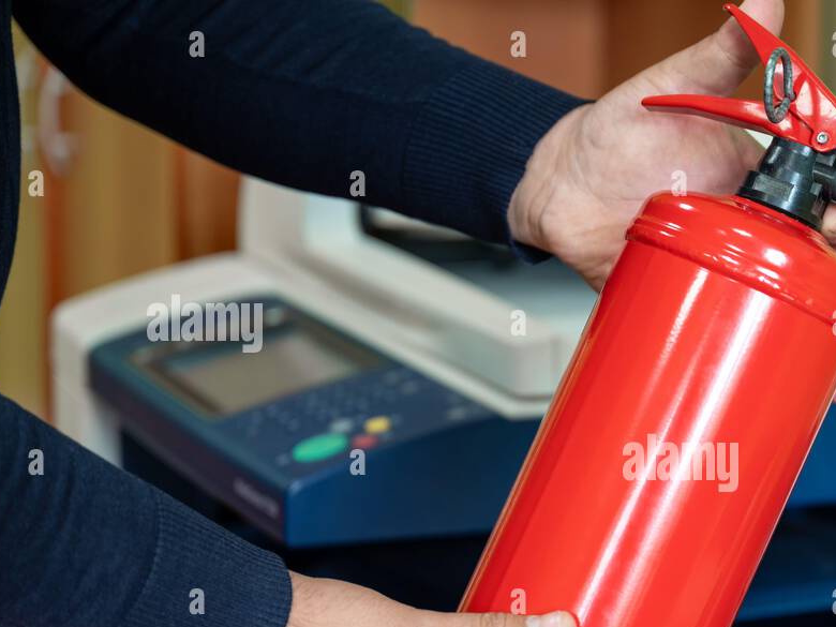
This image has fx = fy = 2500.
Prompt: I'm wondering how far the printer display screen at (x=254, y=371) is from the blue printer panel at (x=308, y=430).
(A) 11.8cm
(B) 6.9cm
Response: A

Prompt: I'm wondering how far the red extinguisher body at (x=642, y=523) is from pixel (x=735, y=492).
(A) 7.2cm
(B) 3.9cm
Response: B

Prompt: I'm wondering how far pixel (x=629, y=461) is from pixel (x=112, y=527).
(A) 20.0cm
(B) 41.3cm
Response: A

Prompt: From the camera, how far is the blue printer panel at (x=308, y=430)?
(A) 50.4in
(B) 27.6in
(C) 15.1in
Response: A

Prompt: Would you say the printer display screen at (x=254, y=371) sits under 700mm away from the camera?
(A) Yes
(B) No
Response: B

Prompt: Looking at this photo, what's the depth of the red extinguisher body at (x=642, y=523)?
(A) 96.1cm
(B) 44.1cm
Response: A

